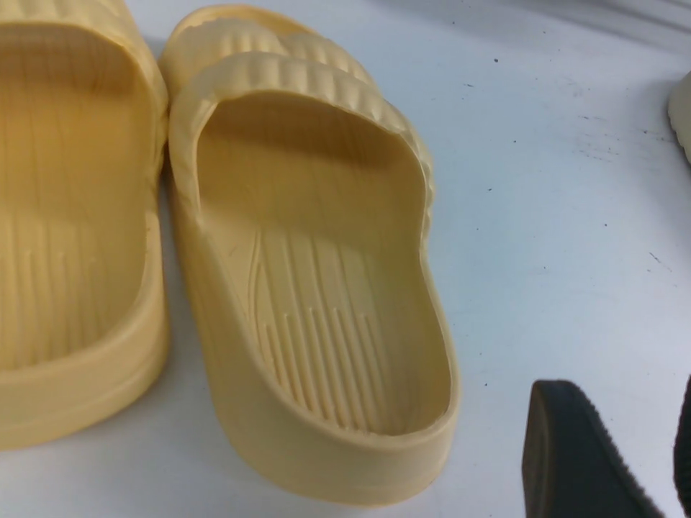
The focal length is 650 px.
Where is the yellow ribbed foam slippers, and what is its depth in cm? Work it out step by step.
Position in the image: (306, 273)
Edges: (182, 270), (427, 239)
Size in pixels = √((427 - 182)² + (270 - 239)²) = 247 px
Real size ≈ 9.4 cm
Depth = focal length × real size / size in pixels = 650 × 9.4 / 247 = 24.7 cm
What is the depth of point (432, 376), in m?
0.229
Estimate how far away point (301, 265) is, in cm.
25.2
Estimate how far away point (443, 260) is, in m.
0.291
